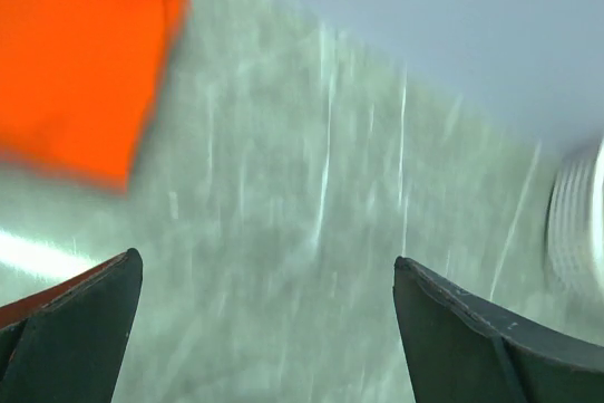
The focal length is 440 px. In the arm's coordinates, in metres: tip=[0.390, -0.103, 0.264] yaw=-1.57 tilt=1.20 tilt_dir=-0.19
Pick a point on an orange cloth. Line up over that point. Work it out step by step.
Orange cloth: at (51, 39)
Where the gripper would land: (151, 304)
Offset right in the picture ~ -0.103 m
Offset up in the picture ~ 0.202 m
Picture right, in the arm's axes = (cos(yaw), sin(yaw)) = (cos(-1.57), sin(-1.57)) = (0.001, -1.000)
Picture up, in the arm's axes = (-sin(yaw), cos(yaw)) = (1.000, 0.001)
Move = offset right * picture right + offset up * picture up = -0.103 * (0.001, -1.000) + 0.202 * (1.000, 0.001) = (0.202, 0.103) m
Goal = tip + move = (0.390, -0.103) + (0.202, 0.103) = (0.592, 0.000) m
Distance to move = sqrt(0.202**2 + 0.103**2) = 0.227 m
Lined up before moving (within 0.02 m)? 0.227 >= 0.02, so no
